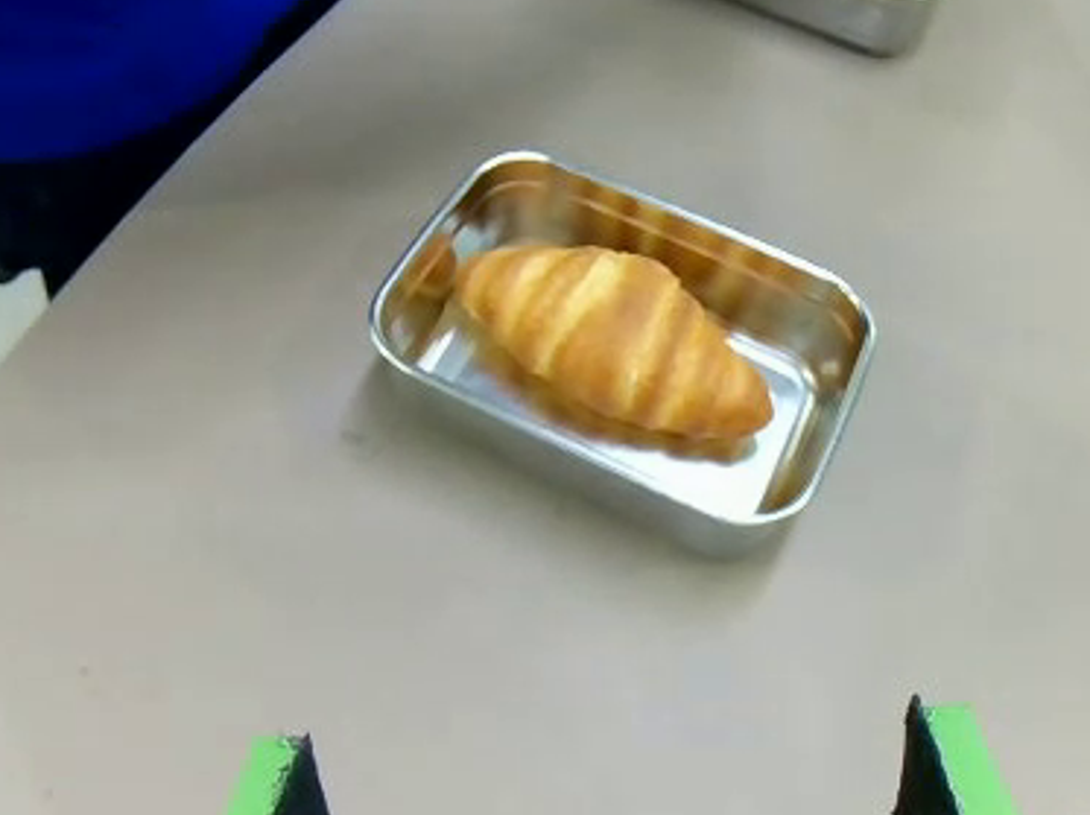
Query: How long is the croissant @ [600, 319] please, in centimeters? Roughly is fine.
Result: 14 centimetres
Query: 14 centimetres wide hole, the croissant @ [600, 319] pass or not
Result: Yes
